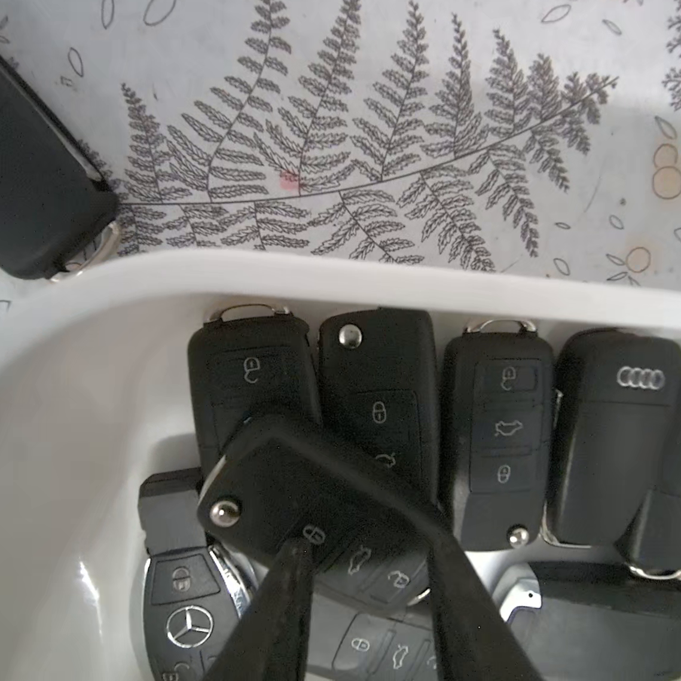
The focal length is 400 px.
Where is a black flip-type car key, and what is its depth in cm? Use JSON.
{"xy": [618, 370], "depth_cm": 11.4}
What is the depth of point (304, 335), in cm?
10.8
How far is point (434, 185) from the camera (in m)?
0.122
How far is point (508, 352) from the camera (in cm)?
11.5
